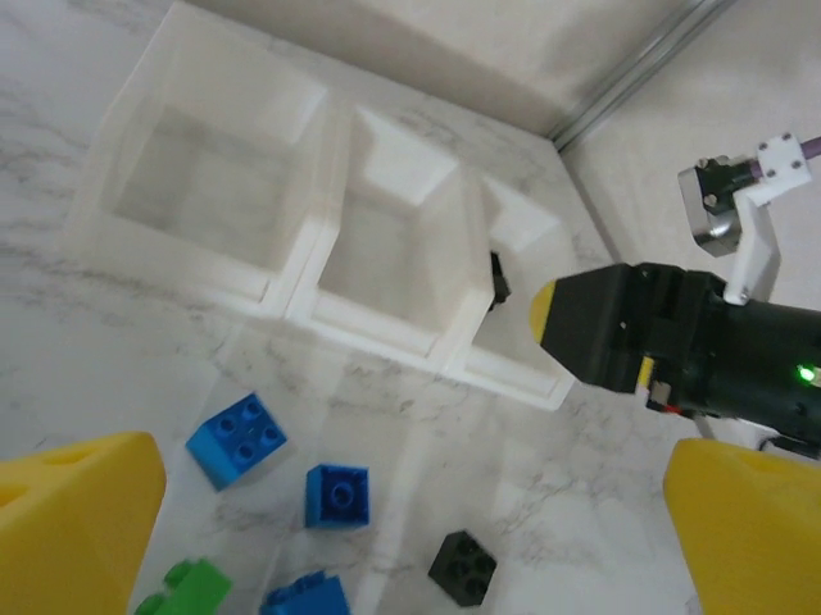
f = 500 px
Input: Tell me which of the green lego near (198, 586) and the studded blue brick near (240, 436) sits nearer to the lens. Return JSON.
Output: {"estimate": "green lego"}
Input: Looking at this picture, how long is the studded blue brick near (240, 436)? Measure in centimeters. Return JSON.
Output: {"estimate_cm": 4.5}
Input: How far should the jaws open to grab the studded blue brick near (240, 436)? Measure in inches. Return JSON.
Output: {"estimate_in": 1.2}
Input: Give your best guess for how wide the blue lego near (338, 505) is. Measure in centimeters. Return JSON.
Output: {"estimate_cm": 3.5}
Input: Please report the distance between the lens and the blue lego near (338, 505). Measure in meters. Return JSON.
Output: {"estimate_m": 0.278}
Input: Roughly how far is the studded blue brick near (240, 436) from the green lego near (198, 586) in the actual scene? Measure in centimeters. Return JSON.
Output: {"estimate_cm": 6.6}
